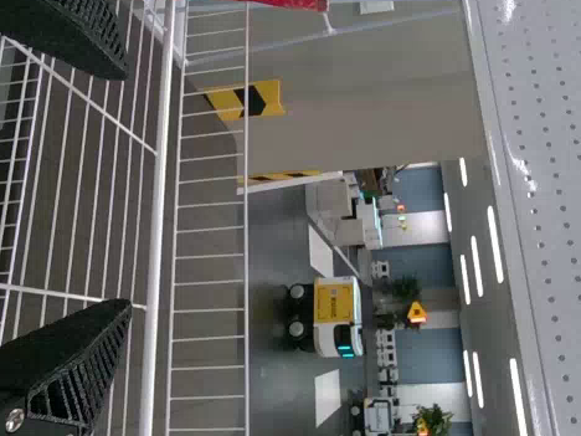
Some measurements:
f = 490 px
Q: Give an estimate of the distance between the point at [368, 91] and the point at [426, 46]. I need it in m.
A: 0.242 meters
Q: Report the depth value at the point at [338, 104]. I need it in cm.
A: 170.4 centimeters
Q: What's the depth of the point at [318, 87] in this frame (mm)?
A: 1662 millimeters
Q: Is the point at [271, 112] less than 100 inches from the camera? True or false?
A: true
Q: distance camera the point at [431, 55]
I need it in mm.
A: 1566 millimeters
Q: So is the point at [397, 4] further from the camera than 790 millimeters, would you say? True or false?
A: true
